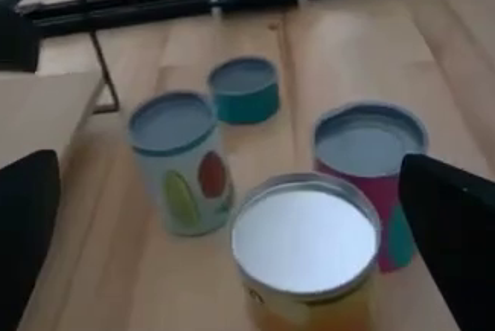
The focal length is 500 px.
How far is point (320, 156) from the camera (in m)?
0.275
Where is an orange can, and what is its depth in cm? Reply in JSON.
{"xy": [306, 221], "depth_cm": 22.4}
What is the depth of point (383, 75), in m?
0.451
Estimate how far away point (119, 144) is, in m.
0.452
